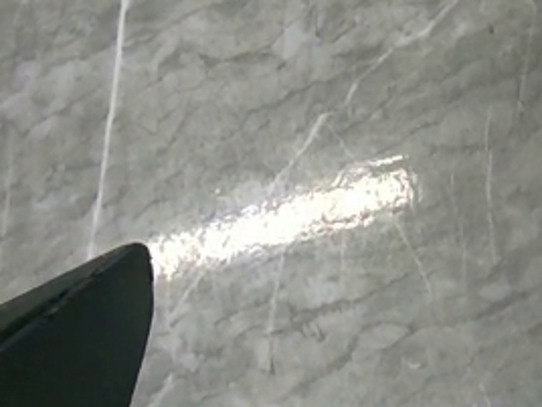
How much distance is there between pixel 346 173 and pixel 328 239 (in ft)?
0.076

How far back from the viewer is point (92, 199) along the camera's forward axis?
306 mm

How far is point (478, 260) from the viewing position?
9.65 inches

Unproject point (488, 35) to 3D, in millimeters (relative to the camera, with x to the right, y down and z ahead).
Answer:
(69, -54, 246)

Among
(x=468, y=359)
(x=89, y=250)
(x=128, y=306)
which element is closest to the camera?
(x=128, y=306)

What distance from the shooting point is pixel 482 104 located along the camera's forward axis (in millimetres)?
246

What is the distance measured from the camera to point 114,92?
0.303 meters

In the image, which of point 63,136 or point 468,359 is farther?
point 63,136

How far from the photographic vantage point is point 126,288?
143mm

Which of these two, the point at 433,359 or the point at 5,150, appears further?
the point at 5,150

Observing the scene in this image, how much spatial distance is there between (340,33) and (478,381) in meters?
0.123

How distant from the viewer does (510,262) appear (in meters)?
0.241

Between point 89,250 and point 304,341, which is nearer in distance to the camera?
point 304,341

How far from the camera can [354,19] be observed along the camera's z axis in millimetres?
265

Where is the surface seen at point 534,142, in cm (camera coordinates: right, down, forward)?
(8.2, -1.9, 23.8)

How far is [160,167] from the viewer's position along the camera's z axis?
0.294m

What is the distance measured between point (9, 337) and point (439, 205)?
0.169m

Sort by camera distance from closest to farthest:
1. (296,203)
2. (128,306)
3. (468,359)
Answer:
1. (128,306)
2. (468,359)
3. (296,203)

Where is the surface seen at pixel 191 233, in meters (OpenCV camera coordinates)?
(-0.027, 0.010, 0.288)

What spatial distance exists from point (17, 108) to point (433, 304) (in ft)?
0.582

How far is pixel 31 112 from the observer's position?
318 mm

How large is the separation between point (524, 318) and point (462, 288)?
0.071 ft
